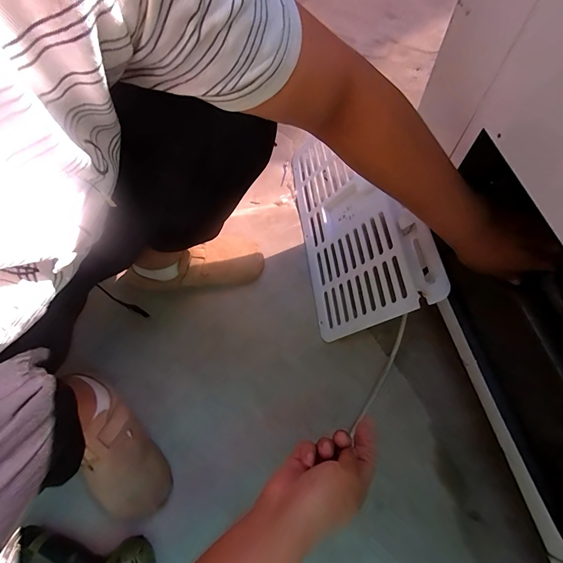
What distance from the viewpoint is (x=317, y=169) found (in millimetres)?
682

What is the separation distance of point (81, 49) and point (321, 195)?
0.536 meters

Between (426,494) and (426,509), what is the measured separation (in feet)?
0.060

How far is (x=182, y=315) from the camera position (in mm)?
614

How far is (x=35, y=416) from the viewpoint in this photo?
0.222m

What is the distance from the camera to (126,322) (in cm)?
59.2

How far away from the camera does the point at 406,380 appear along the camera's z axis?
548 mm

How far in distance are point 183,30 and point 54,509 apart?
0.616 metres

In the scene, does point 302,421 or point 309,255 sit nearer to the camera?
point 302,421

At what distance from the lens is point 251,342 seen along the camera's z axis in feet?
1.996

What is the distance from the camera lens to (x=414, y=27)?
3.279ft

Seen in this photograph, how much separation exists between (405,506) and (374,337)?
243 millimetres

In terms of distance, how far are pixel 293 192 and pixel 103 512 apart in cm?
63.7

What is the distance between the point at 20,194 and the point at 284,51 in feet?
0.609

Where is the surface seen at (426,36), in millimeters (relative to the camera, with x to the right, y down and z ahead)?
(411, -695, 957)

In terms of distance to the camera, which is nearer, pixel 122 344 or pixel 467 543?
pixel 467 543

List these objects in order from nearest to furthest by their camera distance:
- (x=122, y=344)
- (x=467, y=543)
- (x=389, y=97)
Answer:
(x=389, y=97) → (x=467, y=543) → (x=122, y=344)

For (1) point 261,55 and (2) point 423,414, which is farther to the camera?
(2) point 423,414

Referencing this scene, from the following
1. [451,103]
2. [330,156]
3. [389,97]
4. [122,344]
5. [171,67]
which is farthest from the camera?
[330,156]

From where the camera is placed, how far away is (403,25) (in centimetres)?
101.3

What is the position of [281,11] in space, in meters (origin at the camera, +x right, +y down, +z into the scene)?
(0.000, -0.174, 0.216)

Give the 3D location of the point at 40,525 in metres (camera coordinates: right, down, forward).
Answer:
(-0.338, 0.342, 0.469)

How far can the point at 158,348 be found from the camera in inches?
23.26
